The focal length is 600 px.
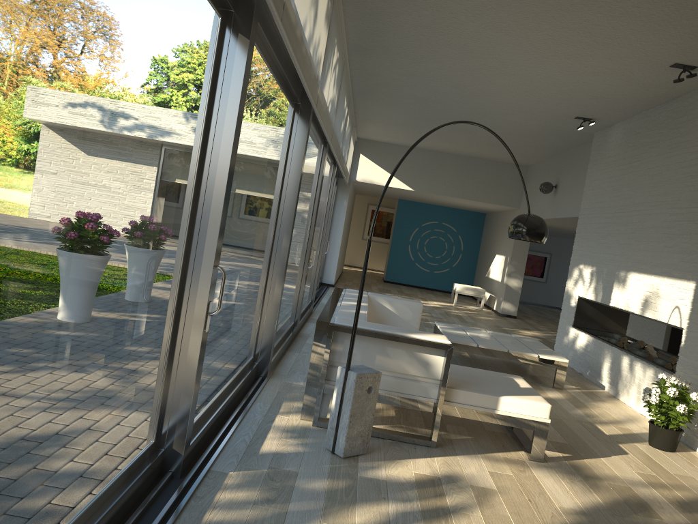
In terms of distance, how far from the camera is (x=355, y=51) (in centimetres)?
625

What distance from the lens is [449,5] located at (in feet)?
15.2

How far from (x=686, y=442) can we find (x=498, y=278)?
821cm

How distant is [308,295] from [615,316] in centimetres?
393

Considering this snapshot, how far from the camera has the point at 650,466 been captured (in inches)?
161

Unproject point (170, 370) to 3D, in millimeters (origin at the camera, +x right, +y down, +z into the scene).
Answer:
(-811, 530, 2748)

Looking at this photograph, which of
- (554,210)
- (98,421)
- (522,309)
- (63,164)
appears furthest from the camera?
(522,309)

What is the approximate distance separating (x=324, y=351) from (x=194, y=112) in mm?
1826

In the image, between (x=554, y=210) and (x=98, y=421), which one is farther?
(x=554, y=210)

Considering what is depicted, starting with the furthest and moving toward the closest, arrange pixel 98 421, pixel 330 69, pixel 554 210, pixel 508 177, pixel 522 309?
pixel 522 309, pixel 508 177, pixel 554 210, pixel 330 69, pixel 98 421

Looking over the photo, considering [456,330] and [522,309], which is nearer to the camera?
[456,330]

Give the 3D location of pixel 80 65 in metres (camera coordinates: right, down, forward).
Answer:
(-0.68, -0.48, 1.53)

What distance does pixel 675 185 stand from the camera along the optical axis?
569 cm

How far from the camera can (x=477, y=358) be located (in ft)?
23.1

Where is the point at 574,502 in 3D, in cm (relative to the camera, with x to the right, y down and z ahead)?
(121, 133, 324)

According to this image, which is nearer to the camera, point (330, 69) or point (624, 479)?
point (624, 479)

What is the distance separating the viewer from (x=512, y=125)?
854 cm

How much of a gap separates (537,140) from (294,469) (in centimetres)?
758

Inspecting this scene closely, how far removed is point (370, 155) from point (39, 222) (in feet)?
35.9

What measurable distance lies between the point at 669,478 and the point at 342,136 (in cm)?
561

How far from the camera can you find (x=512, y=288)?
40.0 feet

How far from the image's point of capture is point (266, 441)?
3.37m

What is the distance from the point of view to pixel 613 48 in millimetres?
4943
